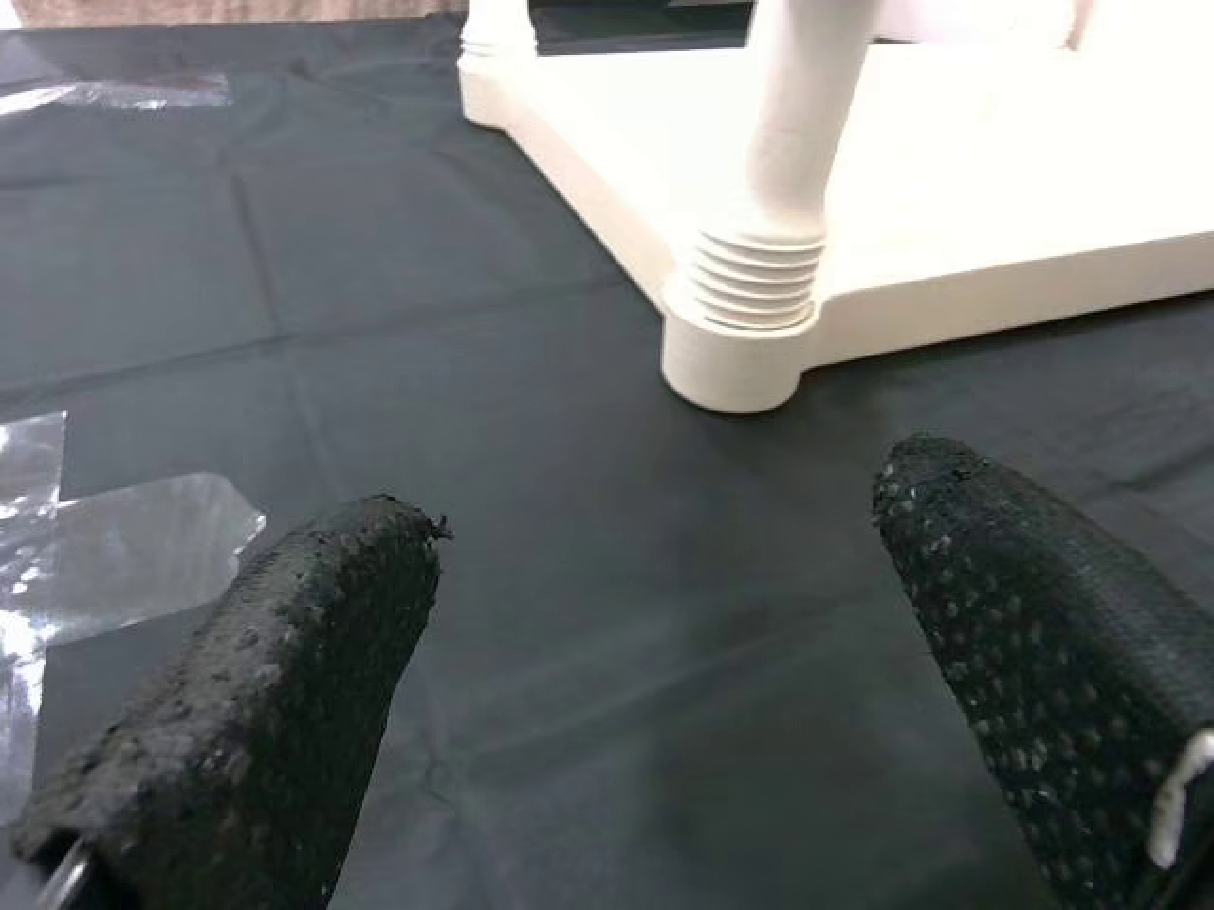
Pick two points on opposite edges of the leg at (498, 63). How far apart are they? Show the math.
Real span ≈ 4.1 cm
Edge pixels: (459, 63), (526, 63)
Span in the image = 526 - 459 = 67 px
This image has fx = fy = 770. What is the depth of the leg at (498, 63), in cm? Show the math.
Depth = focal length × real span / span in the image = 770 × 4.1 / 67 = 47.1 cm
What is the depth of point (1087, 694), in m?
0.065
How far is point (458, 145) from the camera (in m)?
0.460
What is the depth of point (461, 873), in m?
0.158
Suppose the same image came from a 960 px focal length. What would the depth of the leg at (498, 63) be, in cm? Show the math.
Depth = focal length × real span / span in the image = 960 × 4.1 / 67 = 58.7 cm
